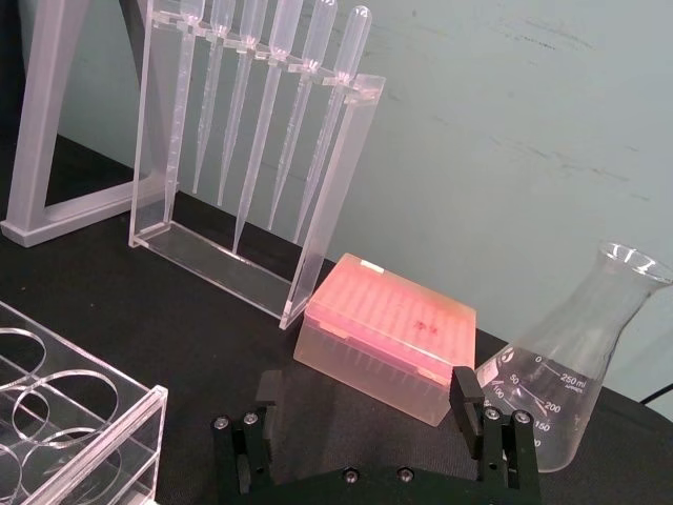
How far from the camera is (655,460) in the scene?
324 millimetres

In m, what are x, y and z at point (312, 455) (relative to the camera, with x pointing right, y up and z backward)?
(-0.013, -0.118, -0.241)

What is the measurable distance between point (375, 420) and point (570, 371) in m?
0.126

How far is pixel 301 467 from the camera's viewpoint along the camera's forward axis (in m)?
0.233

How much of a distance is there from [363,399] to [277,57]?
233mm

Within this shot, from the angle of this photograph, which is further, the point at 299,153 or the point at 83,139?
the point at 83,139

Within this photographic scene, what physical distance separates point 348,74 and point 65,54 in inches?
7.51

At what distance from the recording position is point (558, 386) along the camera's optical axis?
25.6 cm

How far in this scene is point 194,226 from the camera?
0.409m

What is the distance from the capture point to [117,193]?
38.9 cm

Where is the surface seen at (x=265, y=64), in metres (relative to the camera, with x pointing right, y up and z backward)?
(-0.116, 0.312, -0.681)

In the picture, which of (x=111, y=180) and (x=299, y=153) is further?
(x=299, y=153)

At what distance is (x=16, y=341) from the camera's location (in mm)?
236

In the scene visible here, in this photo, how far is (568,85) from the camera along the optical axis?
54.2 centimetres

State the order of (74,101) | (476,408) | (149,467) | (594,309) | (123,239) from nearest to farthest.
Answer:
(476,408)
(149,467)
(594,309)
(123,239)
(74,101)

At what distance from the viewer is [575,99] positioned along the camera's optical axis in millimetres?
546

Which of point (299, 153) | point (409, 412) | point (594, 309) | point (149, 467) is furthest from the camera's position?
point (299, 153)

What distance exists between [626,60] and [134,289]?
24.11 inches

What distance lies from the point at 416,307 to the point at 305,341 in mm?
85

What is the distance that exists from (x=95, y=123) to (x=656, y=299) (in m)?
1.076

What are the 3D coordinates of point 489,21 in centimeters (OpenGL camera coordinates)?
(20.3, 30.6, -54.2)

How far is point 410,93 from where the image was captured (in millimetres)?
617

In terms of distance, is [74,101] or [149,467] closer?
[149,467]
